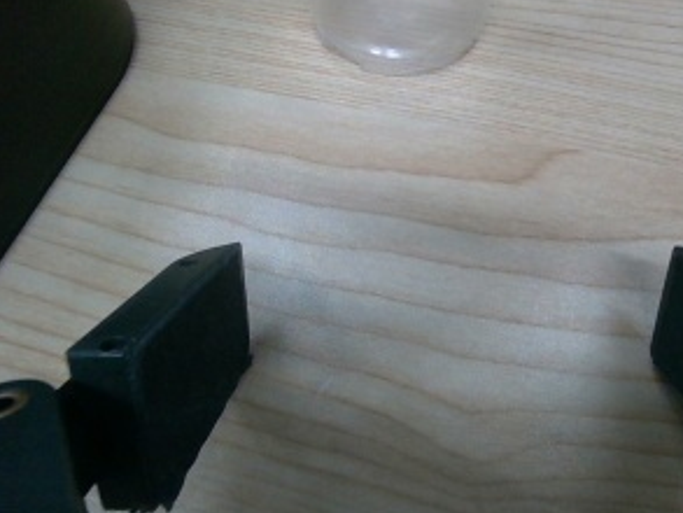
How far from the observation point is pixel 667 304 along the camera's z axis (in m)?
0.079

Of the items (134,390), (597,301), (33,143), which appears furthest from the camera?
(33,143)

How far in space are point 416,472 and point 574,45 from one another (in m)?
0.118

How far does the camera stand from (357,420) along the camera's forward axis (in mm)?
95

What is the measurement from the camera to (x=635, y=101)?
0.122 metres

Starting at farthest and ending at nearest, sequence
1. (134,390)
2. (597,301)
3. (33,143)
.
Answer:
(33,143)
(597,301)
(134,390)

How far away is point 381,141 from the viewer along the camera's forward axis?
0.124 meters

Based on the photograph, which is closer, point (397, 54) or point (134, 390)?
point (134, 390)

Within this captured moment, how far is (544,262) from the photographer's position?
0.343ft

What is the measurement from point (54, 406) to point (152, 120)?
3.71 inches

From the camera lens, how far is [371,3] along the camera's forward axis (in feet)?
0.475

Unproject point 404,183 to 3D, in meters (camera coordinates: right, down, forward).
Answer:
(0.015, -0.017, 0.118)

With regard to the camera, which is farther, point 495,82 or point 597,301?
point 495,82

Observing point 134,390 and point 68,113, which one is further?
point 68,113

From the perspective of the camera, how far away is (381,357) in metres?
0.099

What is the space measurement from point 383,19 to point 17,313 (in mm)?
114

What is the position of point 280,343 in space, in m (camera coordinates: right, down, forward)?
(-0.012, 0.017, 0.103)

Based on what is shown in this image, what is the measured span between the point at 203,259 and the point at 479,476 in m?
0.060

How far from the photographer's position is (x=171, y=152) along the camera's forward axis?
0.423 feet

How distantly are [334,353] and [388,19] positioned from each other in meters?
0.095

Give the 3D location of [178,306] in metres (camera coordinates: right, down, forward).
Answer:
(-0.021, 0.007, 0.070)

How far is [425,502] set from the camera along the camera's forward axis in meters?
0.087
